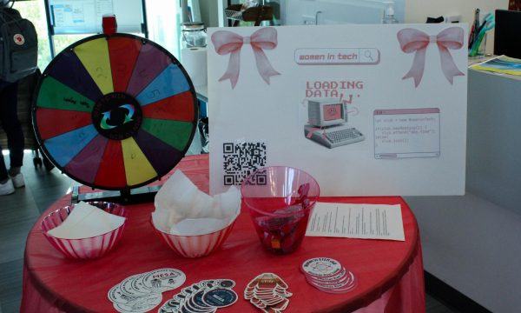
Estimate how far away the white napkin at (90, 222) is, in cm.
120.0
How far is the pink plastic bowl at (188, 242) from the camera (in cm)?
112.5
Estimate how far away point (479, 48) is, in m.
2.145
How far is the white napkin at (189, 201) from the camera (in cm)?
123.4
